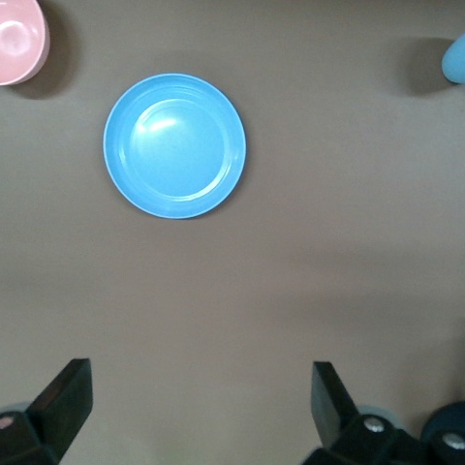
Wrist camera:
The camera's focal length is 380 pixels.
- Is the blue plate located at (174, 135) less than 100 centimetres away from the gripper tips or not? Write 1 for yes and 0 for no.
- 1
